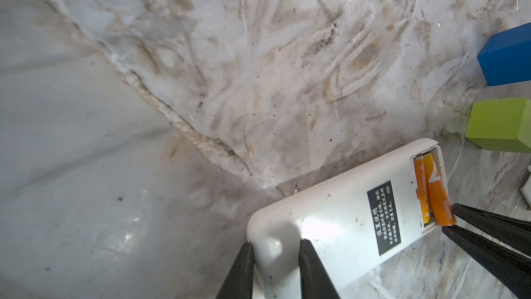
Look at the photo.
(1) Which direction, right or left, would you tug the green cube at [506, 123] to get it nearer the middle of the image?
Solution: left
(2) Cropping in from just one edge, from which edge, top or bottom, would the solid blue cube at [502, 60] survive longer than the green cube at [506, 123]?
Solution: bottom
(3) If a marble started at the green cube at [506, 123] and rolled straight toward the left edge of the photo, would it cross the photo's centre line?
Solution: yes
